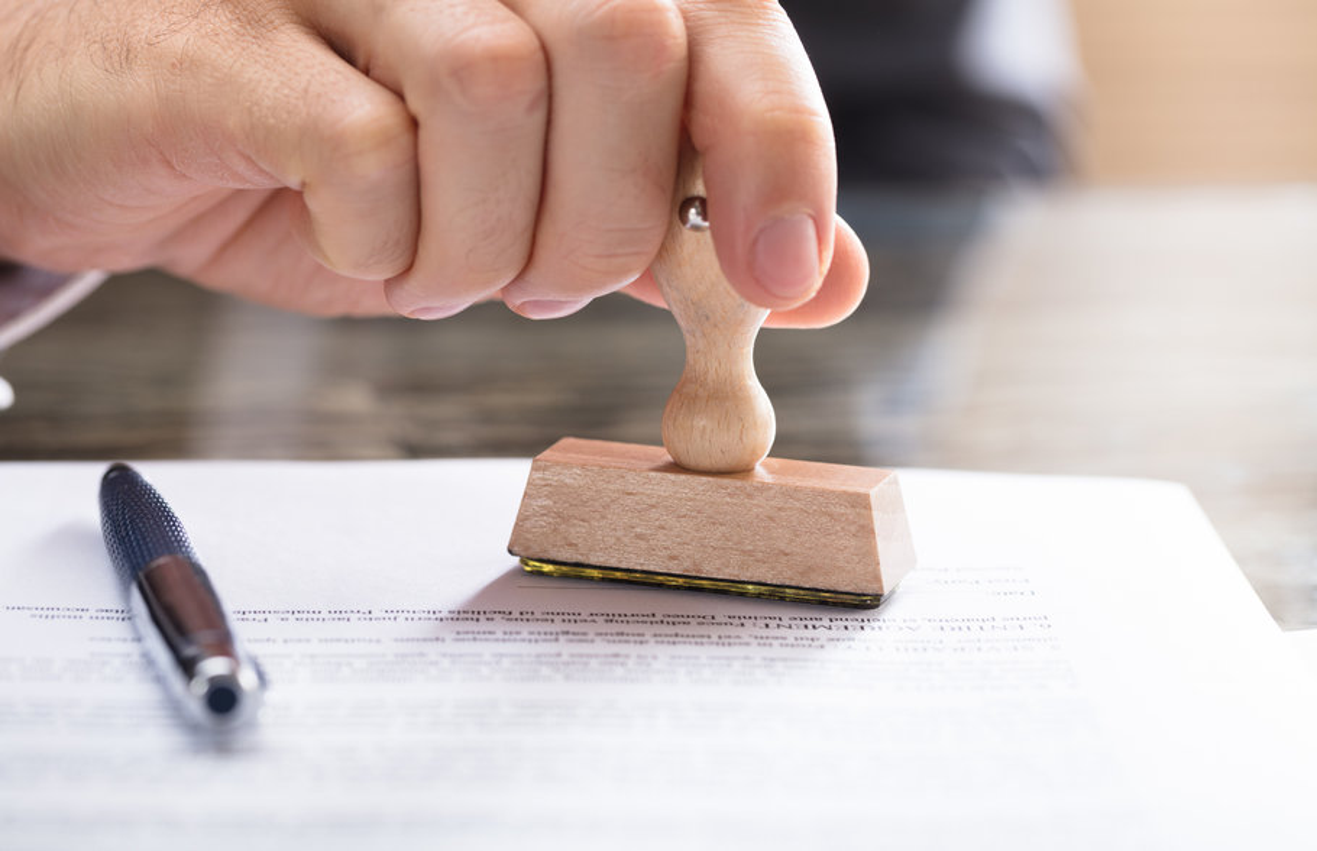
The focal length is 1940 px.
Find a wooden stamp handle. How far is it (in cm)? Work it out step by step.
Pixel: (714, 345)
Endpoints: (682, 145), (728, 472)
Apparent size = √((728 − 682)² + (472 − 145)²) = 330 px
Physical size ≈ 6.3 cm
Distance = focal length × physical size / apparent size = 1940 × 6.3 / 330 = 37.0 cm
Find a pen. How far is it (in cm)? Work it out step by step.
Pixel: (175, 605)
Endpoints: (109, 469), (236, 727)
Apparent size = √((236 − 109)² + (727 − 469)²) = 288 px
Physical size ≈ 4.8 cm
Distance = focal length × physical size / apparent size = 1940 × 4.8 / 288 = 32.3 cm
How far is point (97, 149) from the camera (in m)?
0.417
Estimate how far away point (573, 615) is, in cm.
35.4
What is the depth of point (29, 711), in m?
0.312
